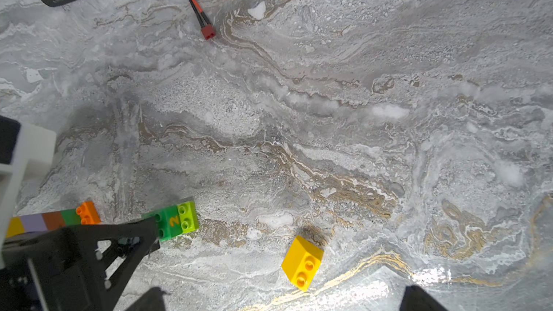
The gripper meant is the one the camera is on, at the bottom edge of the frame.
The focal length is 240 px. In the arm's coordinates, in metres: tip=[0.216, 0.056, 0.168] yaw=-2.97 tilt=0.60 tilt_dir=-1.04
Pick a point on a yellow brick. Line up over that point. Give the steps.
Yellow brick: pixel (301, 261)
Going straight down, the gripper lands at: (325, 230)
Gap right in the image ≈ -0.019 m
Gap up in the image ≈ -0.022 m
Image right, in the arm's axes = (cos(yaw), sin(yaw)) = (cos(-2.97), sin(-2.97)) = (-0.985, -0.171)
Image up, in the arm's axes = (-sin(yaw), cos(yaw)) = (0.171, -0.985)
Move = gap right * image right + gap up * image up = -0.019 * (-0.985, -0.171) + (-0.022) * (0.171, -0.985) = (0.015, 0.025) m
Goal = tip + move = (0.216, 0.056) + (0.015, 0.025) = (0.231, 0.081) m
Distance to move = sqrt(0.015^2 + 0.025^2) = 0.029 m
Lined up already (within 0.02 m)? 0.029 >= 0.02, so no
